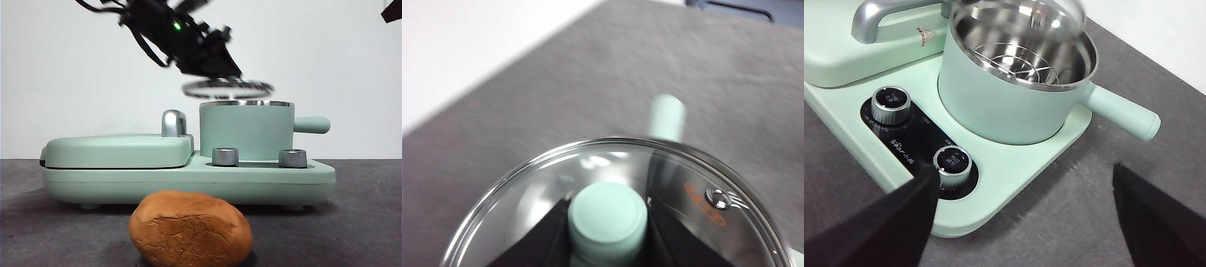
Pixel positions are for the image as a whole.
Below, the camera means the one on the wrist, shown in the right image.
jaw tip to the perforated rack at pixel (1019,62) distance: 28.6 centimeters
